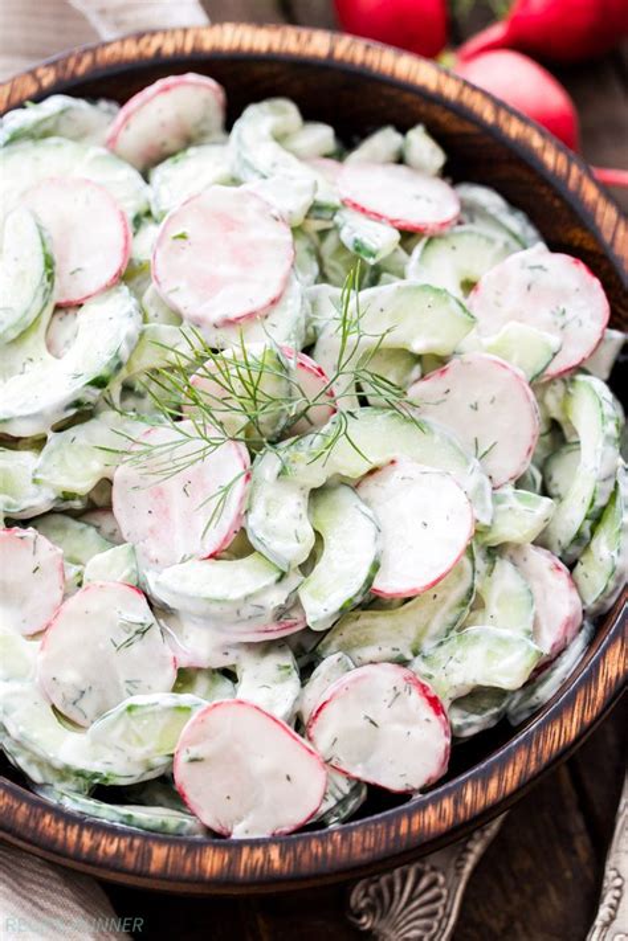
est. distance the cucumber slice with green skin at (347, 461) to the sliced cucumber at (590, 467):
53 mm.
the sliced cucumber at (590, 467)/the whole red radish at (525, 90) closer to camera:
The sliced cucumber.
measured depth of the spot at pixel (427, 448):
376 mm.
